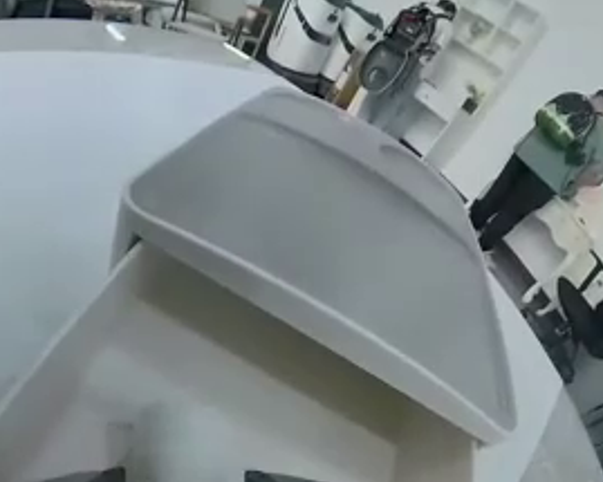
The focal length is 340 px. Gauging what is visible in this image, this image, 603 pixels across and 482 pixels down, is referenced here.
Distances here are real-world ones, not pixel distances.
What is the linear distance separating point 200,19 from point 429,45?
178.7 cm

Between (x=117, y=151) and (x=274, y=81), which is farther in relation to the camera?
(x=274, y=81)

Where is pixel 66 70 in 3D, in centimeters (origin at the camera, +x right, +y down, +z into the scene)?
(-27.8, -23.5, 35.3)

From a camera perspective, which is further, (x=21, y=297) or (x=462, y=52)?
(x=462, y=52)

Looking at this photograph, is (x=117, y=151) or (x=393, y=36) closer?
(x=117, y=151)

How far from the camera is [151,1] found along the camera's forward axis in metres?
2.476

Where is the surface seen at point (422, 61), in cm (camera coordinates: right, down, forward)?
(105.7, -149.1, 287.0)

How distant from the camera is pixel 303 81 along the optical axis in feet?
11.225

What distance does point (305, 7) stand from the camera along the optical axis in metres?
2.978

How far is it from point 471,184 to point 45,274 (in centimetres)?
376.0

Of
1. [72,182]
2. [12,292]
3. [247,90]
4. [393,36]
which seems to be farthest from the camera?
[393,36]

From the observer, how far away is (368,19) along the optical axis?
3426mm

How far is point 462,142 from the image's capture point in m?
3.407

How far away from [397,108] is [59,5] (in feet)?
9.204

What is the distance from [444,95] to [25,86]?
3453 millimetres

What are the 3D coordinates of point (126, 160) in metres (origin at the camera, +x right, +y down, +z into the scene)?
(-0.143, -0.074, 0.263)

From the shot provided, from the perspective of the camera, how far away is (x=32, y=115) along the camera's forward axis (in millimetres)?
254

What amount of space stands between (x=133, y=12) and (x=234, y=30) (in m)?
0.713

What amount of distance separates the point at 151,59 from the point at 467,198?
3478mm

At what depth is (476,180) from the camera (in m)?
3.368

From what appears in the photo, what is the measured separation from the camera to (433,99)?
3.121m

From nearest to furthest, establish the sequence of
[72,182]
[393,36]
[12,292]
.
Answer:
[12,292], [72,182], [393,36]

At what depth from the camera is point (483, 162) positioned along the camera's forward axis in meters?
3.307
